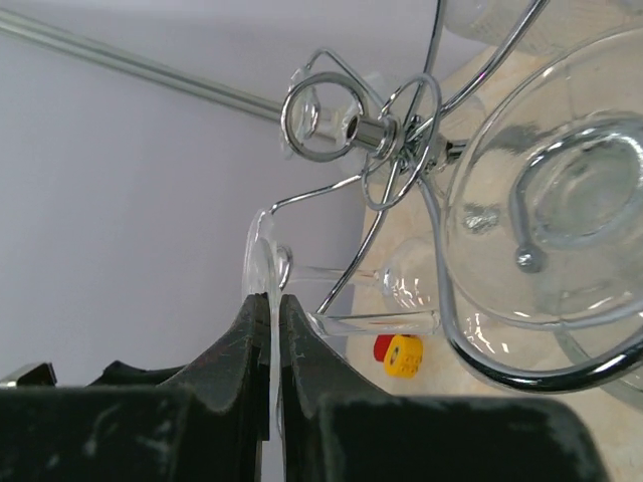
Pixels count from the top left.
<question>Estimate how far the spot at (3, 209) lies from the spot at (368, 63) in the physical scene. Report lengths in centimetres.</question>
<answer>The real-world distance between the spot at (368, 63) and the spot at (3, 209) is approximately 66.8 cm.</answer>
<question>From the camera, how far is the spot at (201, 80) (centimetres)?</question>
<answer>Measured from the camera, the spot at (201, 80) is 84.4 cm away.</answer>
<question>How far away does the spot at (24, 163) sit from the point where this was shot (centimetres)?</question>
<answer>Along the camera's viewing axis, the spot at (24, 163) is 71.3 cm out.</answer>
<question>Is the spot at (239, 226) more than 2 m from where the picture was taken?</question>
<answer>No.</answer>
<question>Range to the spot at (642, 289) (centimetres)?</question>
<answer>From the lens, the spot at (642, 289) is about 6.6 cm away.</answer>
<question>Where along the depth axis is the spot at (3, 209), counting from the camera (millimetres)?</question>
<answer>The range from the camera to the spot at (3, 209) is 690 mm.</answer>
